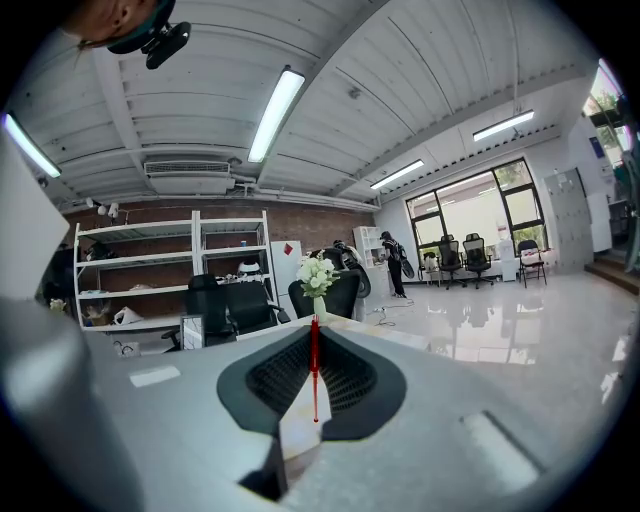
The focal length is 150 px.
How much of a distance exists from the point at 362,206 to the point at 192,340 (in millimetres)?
4314

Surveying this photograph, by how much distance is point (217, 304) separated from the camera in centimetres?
139.4

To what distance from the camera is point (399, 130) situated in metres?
1.807

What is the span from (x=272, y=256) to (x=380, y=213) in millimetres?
3784

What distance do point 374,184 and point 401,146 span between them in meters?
0.953

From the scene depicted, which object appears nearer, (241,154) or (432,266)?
(241,154)

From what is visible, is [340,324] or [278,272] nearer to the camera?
[340,324]

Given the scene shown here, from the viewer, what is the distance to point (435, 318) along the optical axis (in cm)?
175.0

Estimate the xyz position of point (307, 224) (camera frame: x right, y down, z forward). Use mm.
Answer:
(-222, -637, 3384)

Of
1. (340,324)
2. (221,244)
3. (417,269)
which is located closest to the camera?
(340,324)

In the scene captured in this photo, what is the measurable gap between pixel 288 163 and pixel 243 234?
1.509 meters

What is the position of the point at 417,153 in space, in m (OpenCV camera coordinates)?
(1.997, -1.975, 2.363)

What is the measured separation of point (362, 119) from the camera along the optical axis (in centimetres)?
163.1

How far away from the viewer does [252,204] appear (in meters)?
2.767

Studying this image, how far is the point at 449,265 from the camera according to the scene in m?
2.886

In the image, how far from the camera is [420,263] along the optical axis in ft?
12.251

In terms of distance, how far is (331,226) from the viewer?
375.6cm

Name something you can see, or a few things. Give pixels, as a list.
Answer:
- stick (313, 369)
